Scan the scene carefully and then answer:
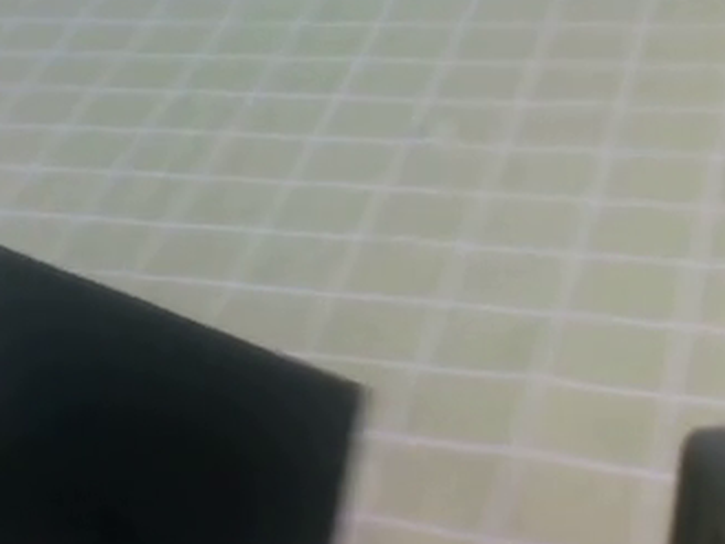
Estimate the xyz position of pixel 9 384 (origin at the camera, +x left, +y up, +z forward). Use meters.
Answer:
(0.118, -0.038, 0.441)

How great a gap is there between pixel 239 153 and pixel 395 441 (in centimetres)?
23.3

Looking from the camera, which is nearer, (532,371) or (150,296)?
(532,371)

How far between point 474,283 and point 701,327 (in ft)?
0.311

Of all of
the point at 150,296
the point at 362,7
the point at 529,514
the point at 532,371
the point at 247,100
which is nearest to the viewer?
the point at 529,514

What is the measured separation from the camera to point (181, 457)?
0.409 metres

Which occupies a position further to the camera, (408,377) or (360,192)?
(360,192)

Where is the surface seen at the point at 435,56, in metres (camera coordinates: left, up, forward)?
(-0.040, 0.119, 0.741)

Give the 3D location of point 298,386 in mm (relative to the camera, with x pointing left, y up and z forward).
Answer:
(18, -33, 384)

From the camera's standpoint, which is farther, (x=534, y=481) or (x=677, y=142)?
(x=677, y=142)

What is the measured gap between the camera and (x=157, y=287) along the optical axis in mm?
597

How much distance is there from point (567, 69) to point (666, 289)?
192mm

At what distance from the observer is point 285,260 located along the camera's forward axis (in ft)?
1.978

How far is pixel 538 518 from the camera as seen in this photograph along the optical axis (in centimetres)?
46.7

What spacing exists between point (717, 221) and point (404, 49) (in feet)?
0.750

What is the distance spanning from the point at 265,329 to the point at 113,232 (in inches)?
4.54

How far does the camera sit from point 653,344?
53.4 cm

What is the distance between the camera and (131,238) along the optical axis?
2.068 feet

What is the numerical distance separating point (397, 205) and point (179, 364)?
24.7 centimetres

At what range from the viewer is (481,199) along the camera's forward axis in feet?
2.055

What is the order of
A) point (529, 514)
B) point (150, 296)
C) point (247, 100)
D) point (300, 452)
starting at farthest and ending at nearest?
point (247, 100), point (150, 296), point (529, 514), point (300, 452)

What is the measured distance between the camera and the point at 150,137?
70.6 centimetres

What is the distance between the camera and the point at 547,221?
607 mm
